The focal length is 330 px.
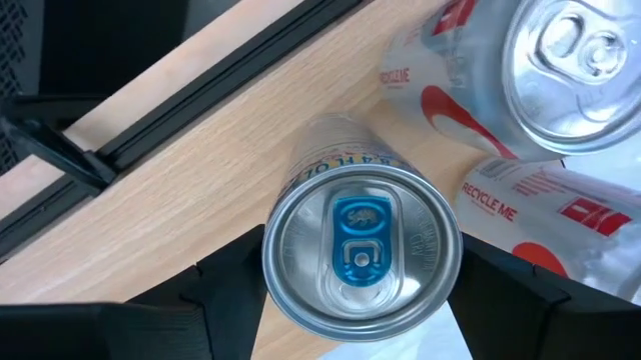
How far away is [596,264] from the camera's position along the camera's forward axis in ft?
0.39

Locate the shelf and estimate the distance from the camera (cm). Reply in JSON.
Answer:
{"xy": [181, 171], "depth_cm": 19.8}

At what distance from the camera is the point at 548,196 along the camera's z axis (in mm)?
150

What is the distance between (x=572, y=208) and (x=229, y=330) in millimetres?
146

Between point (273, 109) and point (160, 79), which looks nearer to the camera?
point (273, 109)

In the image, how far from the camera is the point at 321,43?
0.19m

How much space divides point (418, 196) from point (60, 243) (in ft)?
0.74

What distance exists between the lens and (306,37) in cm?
21.5

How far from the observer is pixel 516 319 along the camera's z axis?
0.07 m

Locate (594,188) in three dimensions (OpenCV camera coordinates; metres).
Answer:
(0.120, 0.002, 0.142)

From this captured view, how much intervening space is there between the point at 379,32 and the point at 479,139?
0.369ft

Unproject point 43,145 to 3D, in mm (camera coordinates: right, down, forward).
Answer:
(-171, -23, 196)

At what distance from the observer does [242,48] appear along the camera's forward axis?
0.699 ft

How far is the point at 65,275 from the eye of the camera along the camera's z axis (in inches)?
8.13

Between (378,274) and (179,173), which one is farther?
(179,173)

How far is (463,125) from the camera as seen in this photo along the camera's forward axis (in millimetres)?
107

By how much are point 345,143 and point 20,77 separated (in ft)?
1.86

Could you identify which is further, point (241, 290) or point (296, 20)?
point (296, 20)
